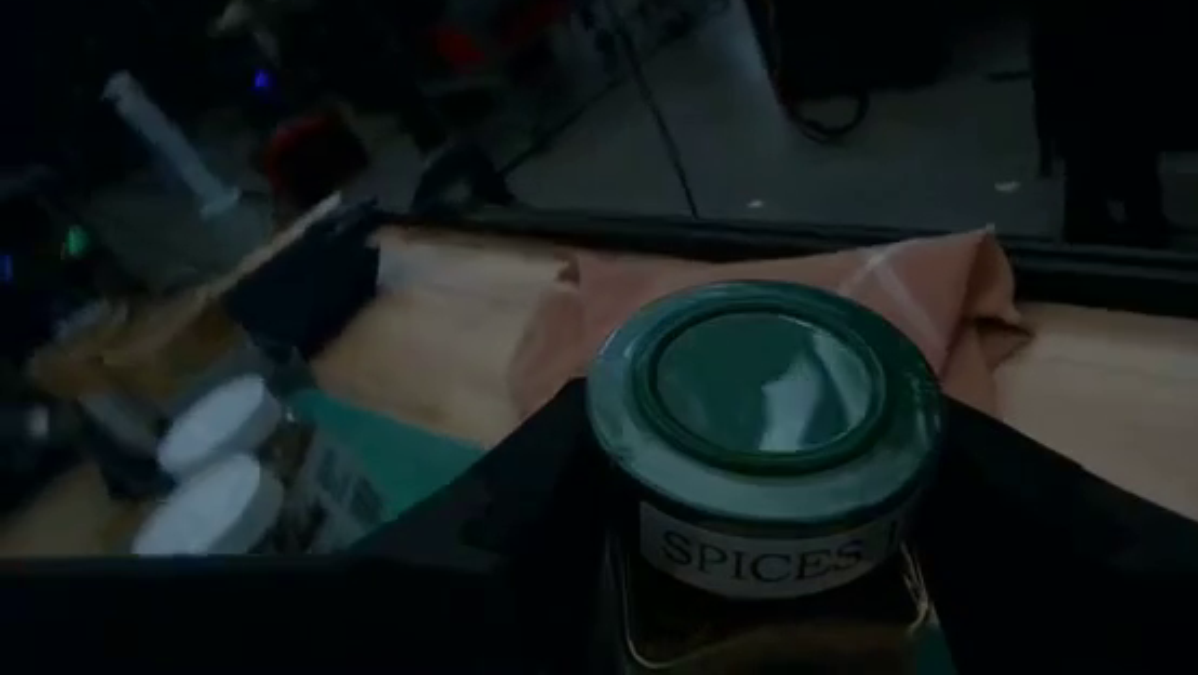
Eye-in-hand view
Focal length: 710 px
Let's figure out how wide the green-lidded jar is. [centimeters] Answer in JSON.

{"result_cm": 3.9}

